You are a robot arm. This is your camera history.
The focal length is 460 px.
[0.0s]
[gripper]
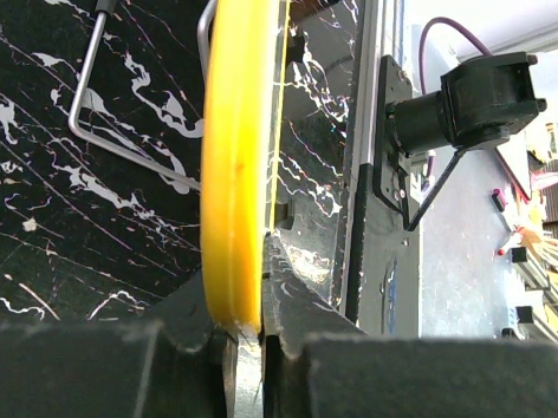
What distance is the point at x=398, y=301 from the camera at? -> Approximately 19.5in
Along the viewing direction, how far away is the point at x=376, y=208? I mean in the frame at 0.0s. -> Approximately 19.2in
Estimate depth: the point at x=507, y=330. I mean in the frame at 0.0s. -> Approximately 29.6in
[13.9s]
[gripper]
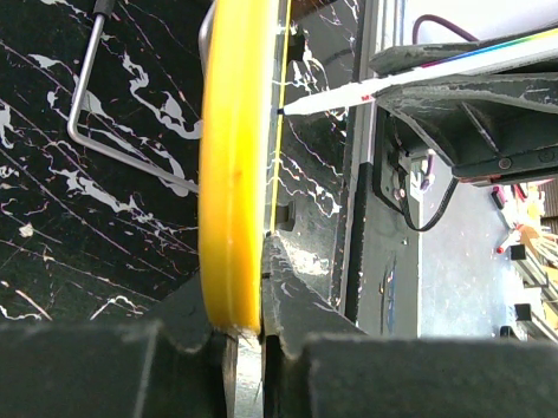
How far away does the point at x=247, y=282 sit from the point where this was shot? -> Approximately 2.6in
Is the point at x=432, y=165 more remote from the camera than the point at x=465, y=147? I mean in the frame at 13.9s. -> Yep
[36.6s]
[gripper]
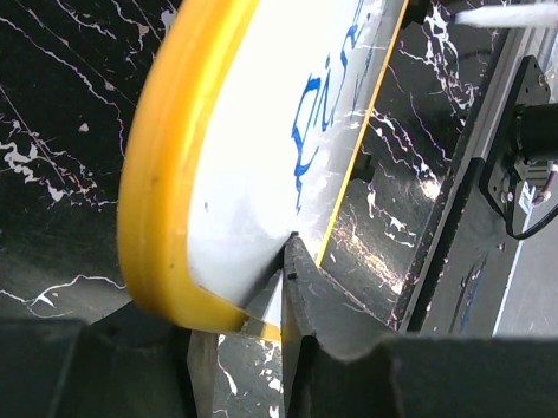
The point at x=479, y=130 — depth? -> Approximately 19.4in
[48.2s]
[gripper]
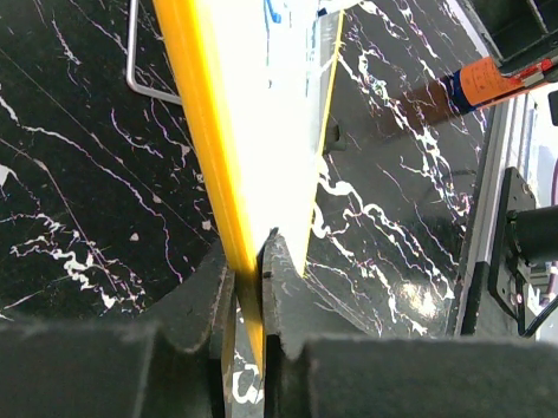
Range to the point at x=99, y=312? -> Approximately 9.1in
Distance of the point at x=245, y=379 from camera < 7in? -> Nope
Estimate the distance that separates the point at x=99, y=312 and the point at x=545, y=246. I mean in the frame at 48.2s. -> Approximately 19.3in
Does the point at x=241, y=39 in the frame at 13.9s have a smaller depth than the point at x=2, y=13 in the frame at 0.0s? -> Yep
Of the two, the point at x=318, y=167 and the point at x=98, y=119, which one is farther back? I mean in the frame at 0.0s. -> The point at x=318, y=167
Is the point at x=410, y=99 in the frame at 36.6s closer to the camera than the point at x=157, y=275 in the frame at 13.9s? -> Nope
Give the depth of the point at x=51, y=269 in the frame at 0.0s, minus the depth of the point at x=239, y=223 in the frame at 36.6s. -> 5.3in
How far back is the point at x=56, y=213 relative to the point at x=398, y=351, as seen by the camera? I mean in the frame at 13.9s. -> Approximately 7.6in
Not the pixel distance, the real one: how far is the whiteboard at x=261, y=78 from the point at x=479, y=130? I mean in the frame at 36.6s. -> Approximately 18.6in
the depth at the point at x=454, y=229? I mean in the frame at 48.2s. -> Approximately 19.4in
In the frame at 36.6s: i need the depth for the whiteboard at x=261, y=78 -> Approximately 2.9in
